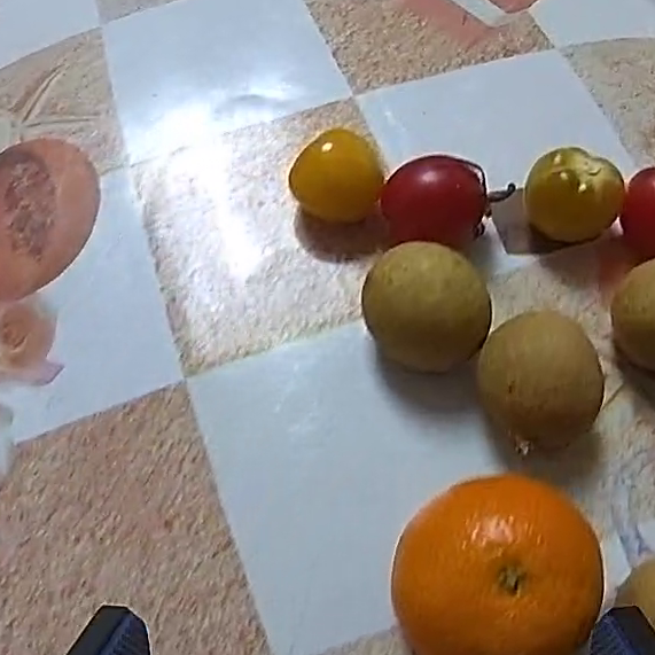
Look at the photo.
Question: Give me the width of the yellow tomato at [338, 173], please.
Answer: About 0.8 inches

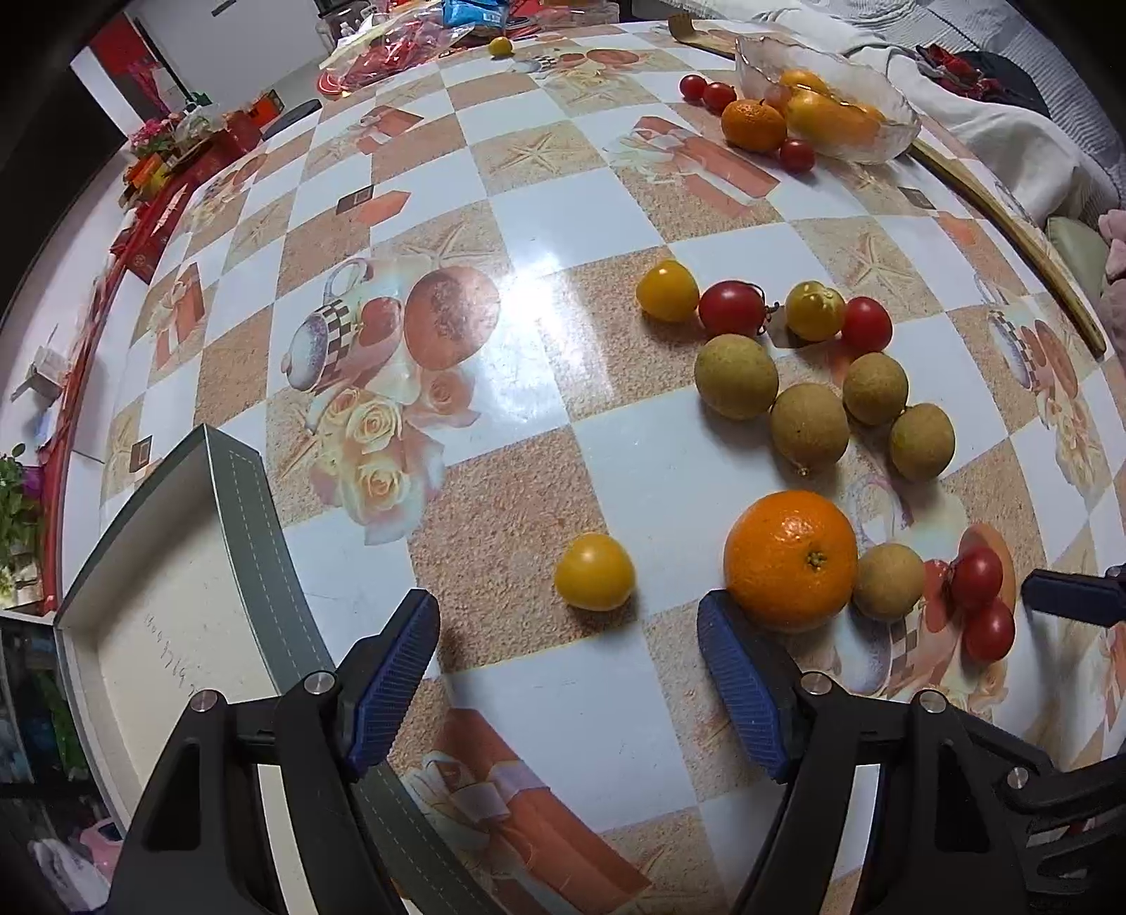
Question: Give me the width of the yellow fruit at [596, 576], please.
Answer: About 0.8 inches

